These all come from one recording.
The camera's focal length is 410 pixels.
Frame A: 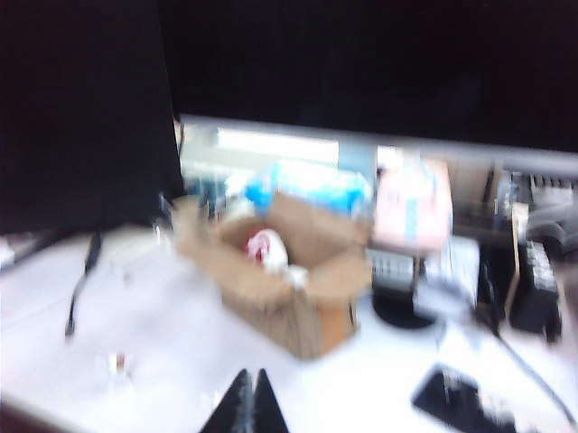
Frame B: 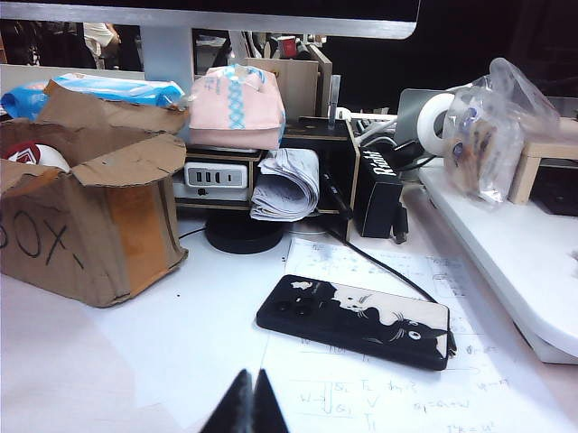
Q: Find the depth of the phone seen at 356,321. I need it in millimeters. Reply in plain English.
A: The phone seen at 356,321 sits about 367 millimetres away.
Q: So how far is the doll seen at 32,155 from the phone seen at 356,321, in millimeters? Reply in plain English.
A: Estimated: 361 millimetres.
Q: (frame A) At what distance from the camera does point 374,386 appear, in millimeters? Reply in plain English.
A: Roughly 525 millimetres from the viewpoint.
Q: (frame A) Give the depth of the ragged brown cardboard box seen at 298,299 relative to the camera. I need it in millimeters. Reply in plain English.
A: The ragged brown cardboard box seen at 298,299 sits about 490 millimetres away.
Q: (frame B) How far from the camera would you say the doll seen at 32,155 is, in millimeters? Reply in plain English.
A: Depth: 419 millimetres.
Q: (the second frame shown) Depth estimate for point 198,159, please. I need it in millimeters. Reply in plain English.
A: 498 millimetres from the camera.
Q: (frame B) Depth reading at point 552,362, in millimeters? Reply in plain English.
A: The camera is 349 millimetres from point 552,362.
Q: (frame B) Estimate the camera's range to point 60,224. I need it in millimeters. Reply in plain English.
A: Depth: 359 millimetres.
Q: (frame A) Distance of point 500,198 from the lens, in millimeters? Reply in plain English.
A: It's roughly 710 millimetres from the lens.
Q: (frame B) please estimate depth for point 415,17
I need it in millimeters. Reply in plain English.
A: Close to 488 millimetres.
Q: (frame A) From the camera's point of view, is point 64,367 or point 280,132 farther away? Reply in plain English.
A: point 280,132
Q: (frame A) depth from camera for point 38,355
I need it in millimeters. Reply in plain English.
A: Depth: 572 millimetres.
